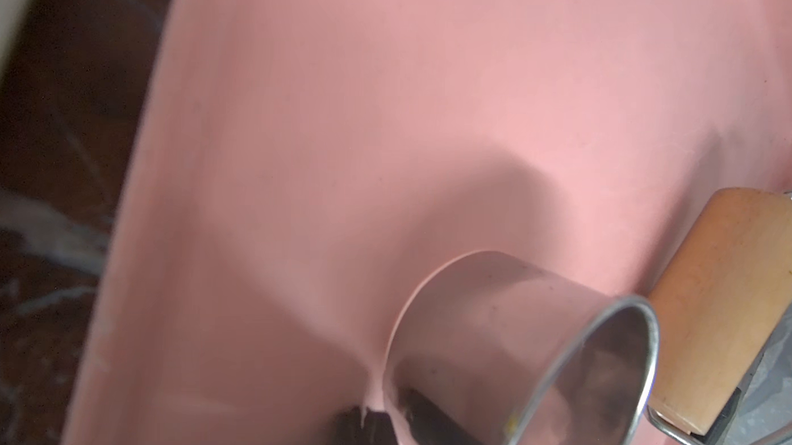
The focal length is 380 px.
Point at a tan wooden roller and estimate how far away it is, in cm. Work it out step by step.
Position in the image: (755, 243)
Endpoints: (650, 405), (785, 197)
Size in pixels = √((785 − 650)² + (405 − 197)²) = 248 px
True size ≈ 9.5 cm
Distance = focal length × true size ÷ size in pixels = 380 × 9.5 ÷ 248 = 14.6 cm
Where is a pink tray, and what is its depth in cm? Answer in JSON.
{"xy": [460, 66], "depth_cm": 8.2}
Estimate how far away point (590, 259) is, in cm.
14.3
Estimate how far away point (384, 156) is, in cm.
7.9
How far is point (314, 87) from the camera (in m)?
0.067
